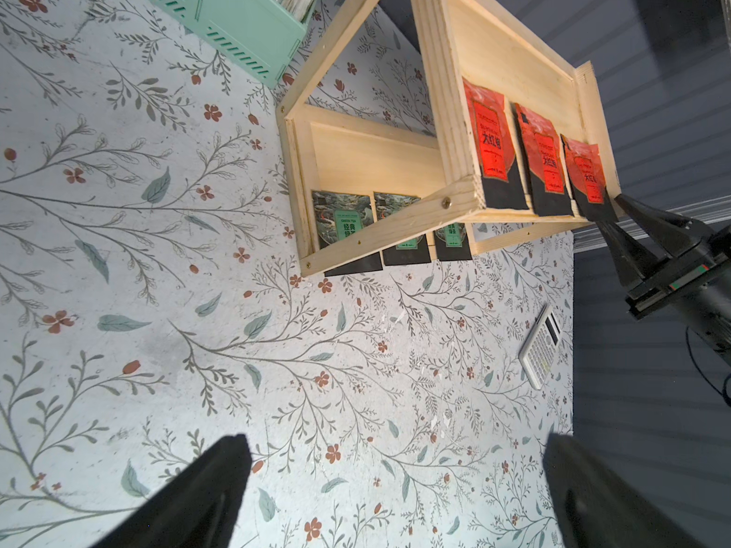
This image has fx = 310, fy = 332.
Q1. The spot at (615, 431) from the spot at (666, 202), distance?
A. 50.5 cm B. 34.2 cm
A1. A.

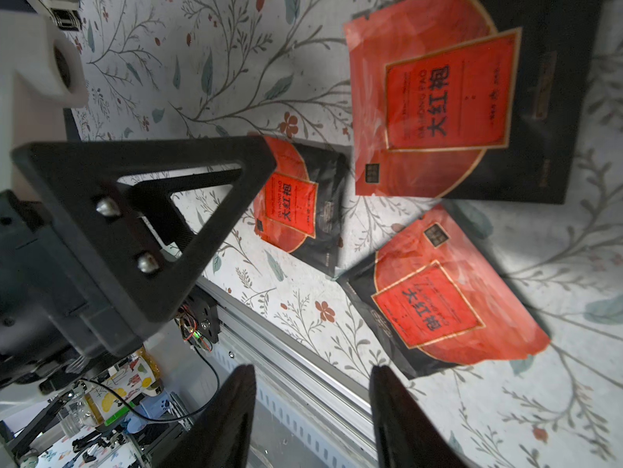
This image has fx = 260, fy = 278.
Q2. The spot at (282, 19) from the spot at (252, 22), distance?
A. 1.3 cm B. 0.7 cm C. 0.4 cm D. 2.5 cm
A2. D.

